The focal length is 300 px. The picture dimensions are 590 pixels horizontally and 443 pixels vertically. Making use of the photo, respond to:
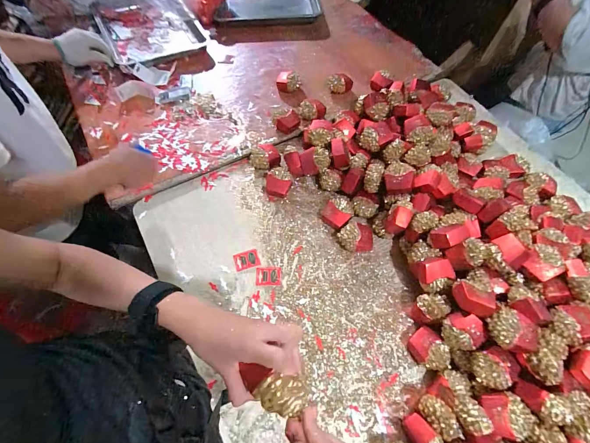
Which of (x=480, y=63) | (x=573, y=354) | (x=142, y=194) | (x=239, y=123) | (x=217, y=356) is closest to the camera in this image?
(x=217, y=356)

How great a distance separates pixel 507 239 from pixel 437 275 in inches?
6.98

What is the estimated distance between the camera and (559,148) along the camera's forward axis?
142.9cm

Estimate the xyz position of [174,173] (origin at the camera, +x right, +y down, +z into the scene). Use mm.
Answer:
(-337, -135, 828)

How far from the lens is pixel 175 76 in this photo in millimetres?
1062

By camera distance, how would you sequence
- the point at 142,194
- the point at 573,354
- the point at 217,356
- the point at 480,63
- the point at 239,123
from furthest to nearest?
the point at 480,63 > the point at 239,123 > the point at 142,194 > the point at 573,354 > the point at 217,356

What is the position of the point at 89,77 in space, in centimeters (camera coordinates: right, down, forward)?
(-73.7, -51.5, 106.0)

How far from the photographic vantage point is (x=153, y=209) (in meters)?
0.780

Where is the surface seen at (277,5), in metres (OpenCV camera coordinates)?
(-0.086, -1.077, 1.471)

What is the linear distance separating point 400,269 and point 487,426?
0.329 metres

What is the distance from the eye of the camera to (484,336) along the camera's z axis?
22.42 inches

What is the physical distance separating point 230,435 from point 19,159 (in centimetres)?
63.9

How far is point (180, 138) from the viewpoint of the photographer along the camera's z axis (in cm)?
90.2

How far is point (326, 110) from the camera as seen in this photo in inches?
38.85

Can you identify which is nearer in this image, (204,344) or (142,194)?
(204,344)

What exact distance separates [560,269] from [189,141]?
3.220ft

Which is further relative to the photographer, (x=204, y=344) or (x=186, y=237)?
(x=186, y=237)

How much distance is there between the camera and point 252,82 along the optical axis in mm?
1066

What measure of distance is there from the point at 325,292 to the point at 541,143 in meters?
0.938

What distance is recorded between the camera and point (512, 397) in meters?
0.531

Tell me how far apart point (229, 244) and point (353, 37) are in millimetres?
1056

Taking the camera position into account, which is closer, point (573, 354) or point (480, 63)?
point (573, 354)

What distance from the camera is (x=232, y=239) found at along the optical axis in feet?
2.445
